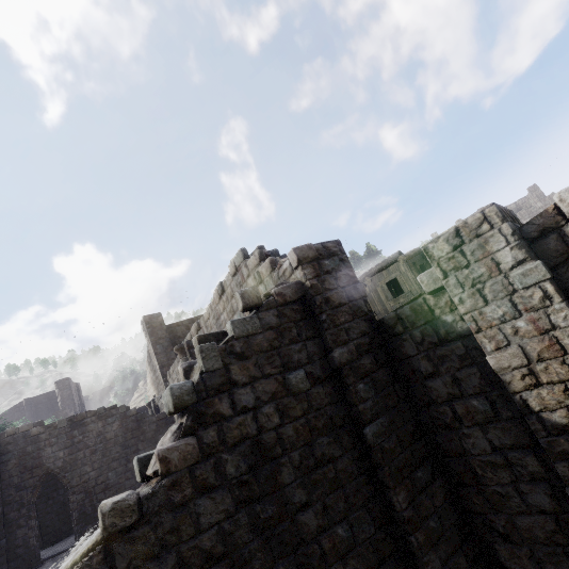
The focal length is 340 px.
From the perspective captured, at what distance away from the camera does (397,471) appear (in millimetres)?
5844

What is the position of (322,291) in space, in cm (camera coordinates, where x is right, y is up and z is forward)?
(77, -15, 683)

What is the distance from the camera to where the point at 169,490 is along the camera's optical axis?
4.74 meters

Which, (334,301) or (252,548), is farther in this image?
(334,301)

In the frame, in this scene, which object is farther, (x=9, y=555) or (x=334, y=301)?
(x=9, y=555)

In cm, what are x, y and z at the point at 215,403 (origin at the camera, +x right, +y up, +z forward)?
(-108, -189, 545)

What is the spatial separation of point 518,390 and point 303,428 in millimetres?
3395

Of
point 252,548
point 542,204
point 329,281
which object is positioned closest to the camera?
point 252,548

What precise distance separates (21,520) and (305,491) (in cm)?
2066

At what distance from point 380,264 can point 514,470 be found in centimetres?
1282

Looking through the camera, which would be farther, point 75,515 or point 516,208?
point 516,208

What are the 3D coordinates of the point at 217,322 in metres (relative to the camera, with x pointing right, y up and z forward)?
(-2.34, -1.36, 12.25)

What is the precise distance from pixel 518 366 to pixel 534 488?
6.85 feet

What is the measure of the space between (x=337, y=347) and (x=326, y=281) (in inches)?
54.5

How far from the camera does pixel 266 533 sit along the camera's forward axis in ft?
16.3

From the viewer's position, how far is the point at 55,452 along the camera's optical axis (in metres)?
19.9

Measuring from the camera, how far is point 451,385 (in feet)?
19.7

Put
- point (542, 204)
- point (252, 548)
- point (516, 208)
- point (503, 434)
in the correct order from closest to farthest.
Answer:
point (252, 548) → point (503, 434) → point (542, 204) → point (516, 208)

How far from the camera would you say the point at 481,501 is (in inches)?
228

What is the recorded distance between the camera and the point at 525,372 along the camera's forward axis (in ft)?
15.8

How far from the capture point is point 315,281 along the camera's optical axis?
22.6 ft

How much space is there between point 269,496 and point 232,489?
58cm

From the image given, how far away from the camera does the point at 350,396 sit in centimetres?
626
